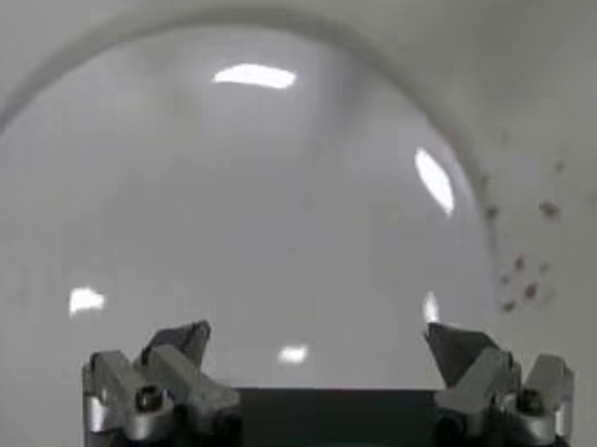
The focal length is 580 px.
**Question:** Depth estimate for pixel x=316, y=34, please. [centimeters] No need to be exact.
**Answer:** 35

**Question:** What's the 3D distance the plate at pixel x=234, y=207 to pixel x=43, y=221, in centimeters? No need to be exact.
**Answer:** 11

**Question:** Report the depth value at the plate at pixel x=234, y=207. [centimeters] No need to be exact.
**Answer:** 35

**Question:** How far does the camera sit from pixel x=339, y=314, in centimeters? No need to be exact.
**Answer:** 36

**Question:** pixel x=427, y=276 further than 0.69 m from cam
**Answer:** no

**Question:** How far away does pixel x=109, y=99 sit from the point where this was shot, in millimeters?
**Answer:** 324

